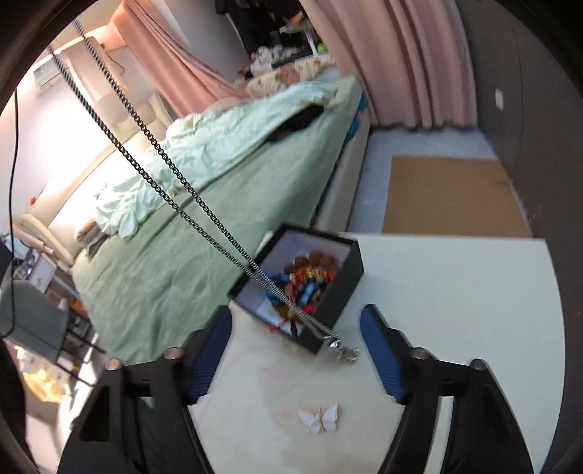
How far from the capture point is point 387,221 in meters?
0.862

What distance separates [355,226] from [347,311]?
72.6 cm

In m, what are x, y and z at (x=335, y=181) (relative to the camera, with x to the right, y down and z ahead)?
(0.134, -0.225, 0.700)

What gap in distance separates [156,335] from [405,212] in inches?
36.99

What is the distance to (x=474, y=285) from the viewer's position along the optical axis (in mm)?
184

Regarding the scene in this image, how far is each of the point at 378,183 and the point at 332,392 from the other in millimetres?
1045

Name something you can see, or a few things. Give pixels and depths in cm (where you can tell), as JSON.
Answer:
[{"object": "silver chain", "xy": [193, 191]}, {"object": "white butterfly brooch", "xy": [319, 419], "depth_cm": 16.8}]

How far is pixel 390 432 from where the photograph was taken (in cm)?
13.5

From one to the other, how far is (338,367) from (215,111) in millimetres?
1532

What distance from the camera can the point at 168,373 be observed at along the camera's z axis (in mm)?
60

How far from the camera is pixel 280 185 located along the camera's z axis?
47.0 cm

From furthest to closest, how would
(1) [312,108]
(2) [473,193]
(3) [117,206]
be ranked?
(3) [117,206]
(2) [473,193]
(1) [312,108]

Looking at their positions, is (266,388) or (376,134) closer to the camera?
(266,388)

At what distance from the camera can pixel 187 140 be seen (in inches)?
42.23

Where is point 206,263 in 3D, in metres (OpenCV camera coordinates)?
(-0.157, 0.023, 0.383)

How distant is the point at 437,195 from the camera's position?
0.833 metres

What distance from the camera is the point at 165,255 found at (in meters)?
0.466

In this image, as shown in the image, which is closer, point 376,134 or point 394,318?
point 394,318
